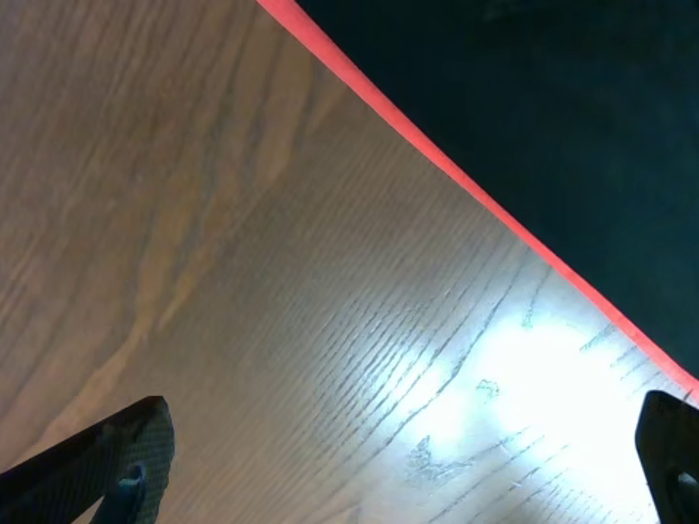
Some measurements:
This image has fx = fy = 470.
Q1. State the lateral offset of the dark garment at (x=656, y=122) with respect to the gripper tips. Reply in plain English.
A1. 14.1 centimeters right to line up with the dark garment at (x=656, y=122).

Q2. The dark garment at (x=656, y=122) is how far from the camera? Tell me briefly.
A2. Close to 26.1 centimeters.

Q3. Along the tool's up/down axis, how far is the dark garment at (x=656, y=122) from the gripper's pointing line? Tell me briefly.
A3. 3.2 centimeters up in the tool frame.

